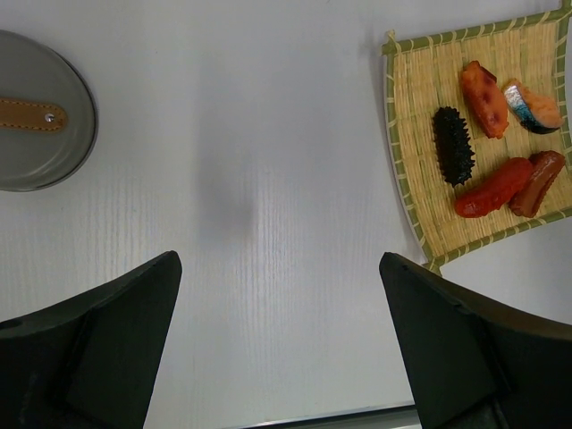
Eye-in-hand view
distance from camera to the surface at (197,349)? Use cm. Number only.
30.0
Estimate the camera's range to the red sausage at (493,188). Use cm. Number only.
32.8
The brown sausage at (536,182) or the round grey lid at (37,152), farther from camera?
brown sausage
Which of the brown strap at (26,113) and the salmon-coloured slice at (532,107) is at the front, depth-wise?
brown strap
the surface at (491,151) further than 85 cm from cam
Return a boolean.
false
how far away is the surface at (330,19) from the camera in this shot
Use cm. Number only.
30.1
